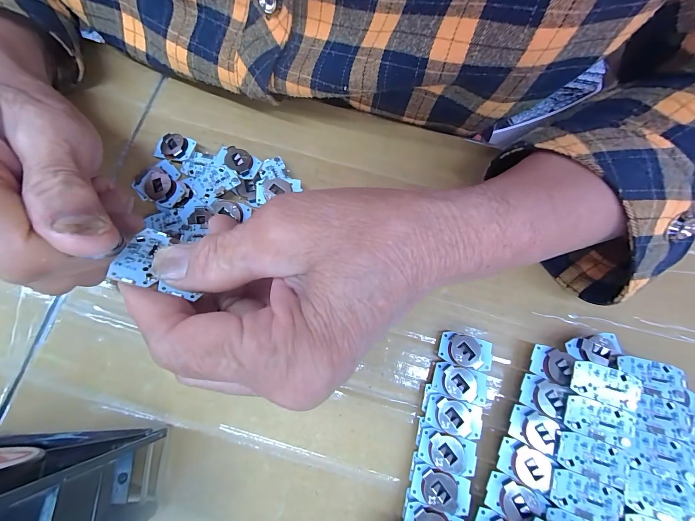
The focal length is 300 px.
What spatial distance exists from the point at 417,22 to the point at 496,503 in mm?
242

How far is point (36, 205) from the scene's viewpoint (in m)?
0.11

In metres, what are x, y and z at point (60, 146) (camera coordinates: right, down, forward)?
(-0.114, -0.045, 0.118)

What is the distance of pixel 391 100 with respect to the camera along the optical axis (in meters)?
0.20

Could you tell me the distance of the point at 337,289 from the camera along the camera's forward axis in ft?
0.30

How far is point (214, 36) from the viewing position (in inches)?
7.12

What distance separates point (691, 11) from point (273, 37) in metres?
0.20

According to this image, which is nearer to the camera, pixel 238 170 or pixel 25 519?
pixel 25 519

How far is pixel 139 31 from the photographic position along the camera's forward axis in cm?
19.9

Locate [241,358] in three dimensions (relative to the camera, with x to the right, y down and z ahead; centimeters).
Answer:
(-3.2, 3.0, 9.0)

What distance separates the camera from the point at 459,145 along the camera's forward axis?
0.22 m

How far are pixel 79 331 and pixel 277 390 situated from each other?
0.17 meters

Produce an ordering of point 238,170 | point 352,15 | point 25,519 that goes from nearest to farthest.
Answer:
point 25,519
point 352,15
point 238,170

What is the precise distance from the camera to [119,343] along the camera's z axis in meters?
0.18

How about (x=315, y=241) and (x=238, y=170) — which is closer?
(x=315, y=241)

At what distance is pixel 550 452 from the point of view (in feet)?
0.50

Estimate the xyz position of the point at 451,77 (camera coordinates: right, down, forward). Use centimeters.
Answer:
(5.2, -9.1, 14.8)

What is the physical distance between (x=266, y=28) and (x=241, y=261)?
0.15 m

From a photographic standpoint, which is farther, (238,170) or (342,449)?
(238,170)

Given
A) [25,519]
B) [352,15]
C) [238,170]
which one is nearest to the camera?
[25,519]

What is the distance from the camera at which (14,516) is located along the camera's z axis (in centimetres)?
9.0

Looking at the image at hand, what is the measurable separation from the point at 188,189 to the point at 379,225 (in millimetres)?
154
